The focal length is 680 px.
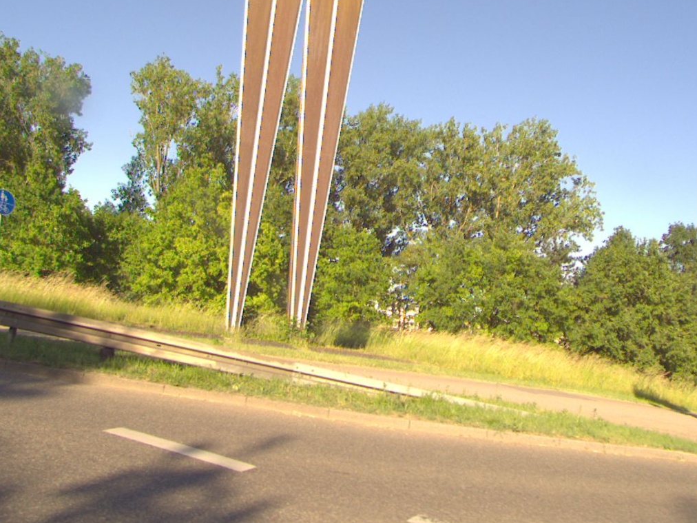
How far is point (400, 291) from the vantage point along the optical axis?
63714 millimetres

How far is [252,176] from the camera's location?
71.6ft

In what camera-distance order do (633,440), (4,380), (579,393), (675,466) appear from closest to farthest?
(4,380), (675,466), (633,440), (579,393)

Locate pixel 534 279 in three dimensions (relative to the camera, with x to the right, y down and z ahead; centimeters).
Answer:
(1587, 149, 5730)

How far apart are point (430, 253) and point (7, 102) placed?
143 ft

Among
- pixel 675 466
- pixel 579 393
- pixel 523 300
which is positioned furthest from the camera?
pixel 523 300

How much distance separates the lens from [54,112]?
63972mm

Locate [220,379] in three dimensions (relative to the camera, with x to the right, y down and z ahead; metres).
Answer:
(-1.68, 1.50, 8.94)

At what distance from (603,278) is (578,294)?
6.46 m

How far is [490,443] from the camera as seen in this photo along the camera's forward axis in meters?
8.27

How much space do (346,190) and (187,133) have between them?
58.9 feet

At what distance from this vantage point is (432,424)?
27.4 ft

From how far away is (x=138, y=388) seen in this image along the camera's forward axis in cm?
817

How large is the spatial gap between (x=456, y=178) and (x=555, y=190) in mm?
11207

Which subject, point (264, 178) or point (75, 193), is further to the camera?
point (75, 193)

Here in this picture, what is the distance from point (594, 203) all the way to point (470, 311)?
3295 cm

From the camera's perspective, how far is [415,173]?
75555 mm

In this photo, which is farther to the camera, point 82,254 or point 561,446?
point 82,254

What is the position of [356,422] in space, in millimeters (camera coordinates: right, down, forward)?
(98, 1865, 8119)

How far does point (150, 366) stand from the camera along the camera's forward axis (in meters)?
9.46

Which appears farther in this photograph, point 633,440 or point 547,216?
point 547,216

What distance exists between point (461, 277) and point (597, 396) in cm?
3745

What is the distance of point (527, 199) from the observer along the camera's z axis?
75.6m
